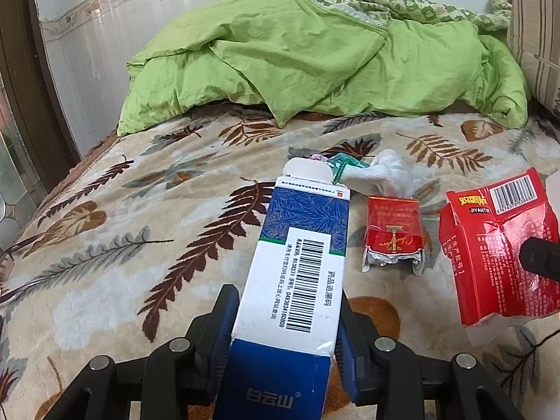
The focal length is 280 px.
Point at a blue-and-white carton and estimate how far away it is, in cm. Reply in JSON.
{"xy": [272, 394], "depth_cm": 7.4}
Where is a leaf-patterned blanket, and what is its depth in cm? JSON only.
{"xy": [134, 250], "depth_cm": 27.6}
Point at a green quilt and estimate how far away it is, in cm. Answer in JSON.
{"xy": [327, 45], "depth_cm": 49.8}
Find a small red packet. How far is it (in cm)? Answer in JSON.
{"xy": [394, 230], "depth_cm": 23.5}
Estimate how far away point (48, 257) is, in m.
0.283
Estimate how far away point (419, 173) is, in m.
0.338
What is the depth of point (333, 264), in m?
0.101
